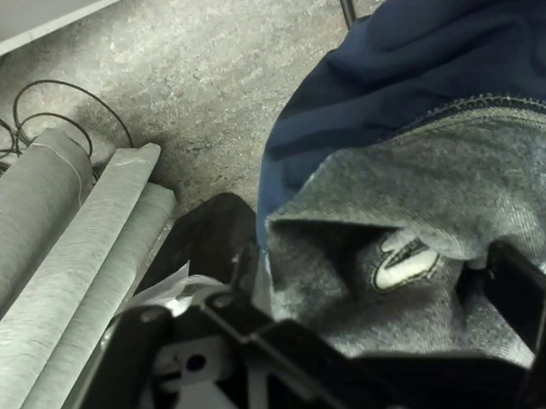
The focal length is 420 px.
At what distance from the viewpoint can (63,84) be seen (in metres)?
1.31

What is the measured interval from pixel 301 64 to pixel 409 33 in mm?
1044

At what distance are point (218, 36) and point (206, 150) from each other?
1.222 feet

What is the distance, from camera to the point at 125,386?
0.09 meters

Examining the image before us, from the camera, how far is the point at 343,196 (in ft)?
0.49

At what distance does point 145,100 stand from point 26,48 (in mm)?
359

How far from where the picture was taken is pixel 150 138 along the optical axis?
1.39 m

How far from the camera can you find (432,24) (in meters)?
0.20

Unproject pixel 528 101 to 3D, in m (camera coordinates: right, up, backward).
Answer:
(0.107, 0.043, -0.170)

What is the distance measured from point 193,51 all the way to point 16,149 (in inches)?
28.85

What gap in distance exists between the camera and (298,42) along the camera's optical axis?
1164mm

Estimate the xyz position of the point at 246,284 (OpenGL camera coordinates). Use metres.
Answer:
(-0.008, -0.025, -0.128)

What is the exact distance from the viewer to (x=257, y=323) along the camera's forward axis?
4.09 inches

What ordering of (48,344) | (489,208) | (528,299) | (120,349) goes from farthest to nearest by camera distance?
(48,344)
(489,208)
(528,299)
(120,349)

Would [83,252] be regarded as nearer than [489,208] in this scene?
No

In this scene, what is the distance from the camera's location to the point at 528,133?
16.7 cm

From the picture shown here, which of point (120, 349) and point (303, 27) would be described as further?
point (303, 27)

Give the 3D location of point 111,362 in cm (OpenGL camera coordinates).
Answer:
(-3.5, -3.5, -9.3)

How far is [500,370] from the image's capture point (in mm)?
89

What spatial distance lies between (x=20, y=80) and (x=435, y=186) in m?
1.48

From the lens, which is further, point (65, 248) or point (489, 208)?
point (65, 248)

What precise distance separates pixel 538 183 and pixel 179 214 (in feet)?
4.86

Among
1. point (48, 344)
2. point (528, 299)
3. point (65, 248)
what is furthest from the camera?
point (65, 248)
